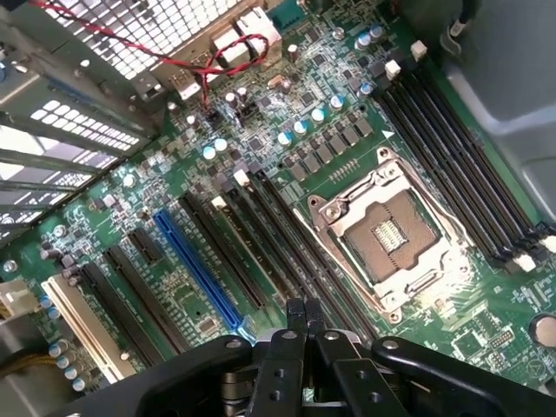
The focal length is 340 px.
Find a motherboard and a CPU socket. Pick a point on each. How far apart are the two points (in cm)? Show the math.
Motherboard: pixel (347, 113), depth ≈ 22.6 cm
CPU socket: pixel (391, 239), depth ≈ 22.5 cm
Offset across the image ≈ 8.8 cm
Depth offset = 22.6 - 22.5 = 0.1 cm
Total distance = √(offset across the image² + depth offset²) = √(8.8² + 0.1²) = 8.8 cm
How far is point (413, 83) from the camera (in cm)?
22.3
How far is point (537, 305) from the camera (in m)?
0.23
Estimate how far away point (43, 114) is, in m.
0.14
